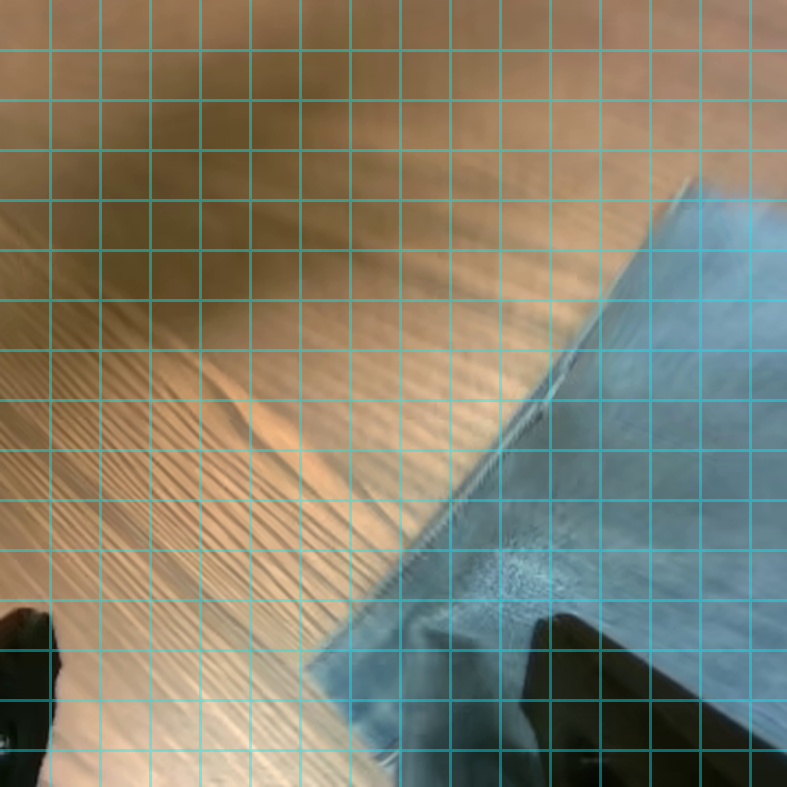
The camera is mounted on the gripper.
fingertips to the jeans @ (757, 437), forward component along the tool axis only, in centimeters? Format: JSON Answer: {"estimate_cm": 12.3}
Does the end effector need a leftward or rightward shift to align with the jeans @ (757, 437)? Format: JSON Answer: {"estimate": "right"}
